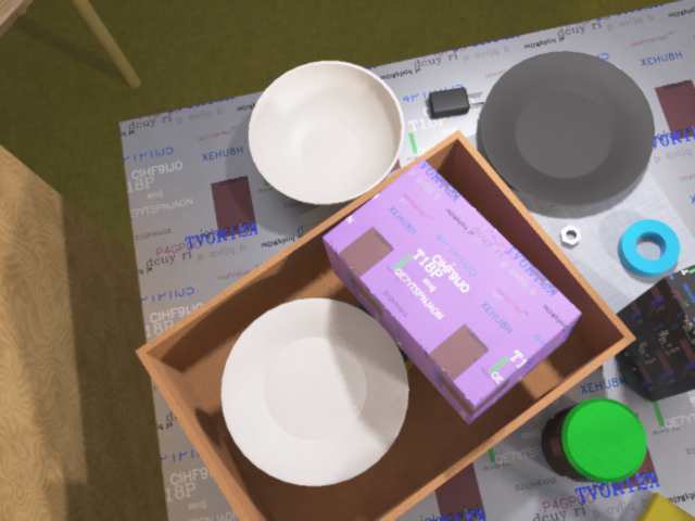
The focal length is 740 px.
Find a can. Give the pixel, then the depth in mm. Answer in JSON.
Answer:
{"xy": [594, 442], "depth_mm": 656}

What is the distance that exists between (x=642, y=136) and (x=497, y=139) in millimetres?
159

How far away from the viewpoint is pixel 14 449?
0.794m

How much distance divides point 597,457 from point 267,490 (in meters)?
0.329

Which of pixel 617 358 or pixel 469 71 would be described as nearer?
pixel 617 358

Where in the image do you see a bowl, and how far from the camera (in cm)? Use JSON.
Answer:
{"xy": [326, 132], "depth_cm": 87.3}

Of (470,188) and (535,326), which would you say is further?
(470,188)

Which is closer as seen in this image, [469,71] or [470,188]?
[470,188]

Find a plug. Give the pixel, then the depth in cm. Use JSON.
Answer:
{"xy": [451, 102], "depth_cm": 86.1}

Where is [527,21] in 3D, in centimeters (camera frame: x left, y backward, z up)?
(-42.7, -176.3, 56.9)

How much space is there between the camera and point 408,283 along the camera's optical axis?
644 mm

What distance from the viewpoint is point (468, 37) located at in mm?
1761

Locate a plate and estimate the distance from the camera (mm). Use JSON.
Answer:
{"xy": [315, 392], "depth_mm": 704}

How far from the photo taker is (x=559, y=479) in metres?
0.753

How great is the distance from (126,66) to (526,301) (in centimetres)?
135.0

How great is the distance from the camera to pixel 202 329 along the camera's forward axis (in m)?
0.740

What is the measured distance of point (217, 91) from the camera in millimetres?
1767

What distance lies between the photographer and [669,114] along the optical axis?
856 millimetres

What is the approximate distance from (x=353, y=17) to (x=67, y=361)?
1157 millimetres

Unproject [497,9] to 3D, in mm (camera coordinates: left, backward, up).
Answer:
(-361, -1777, 603)

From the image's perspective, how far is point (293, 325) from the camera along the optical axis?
27.39 inches
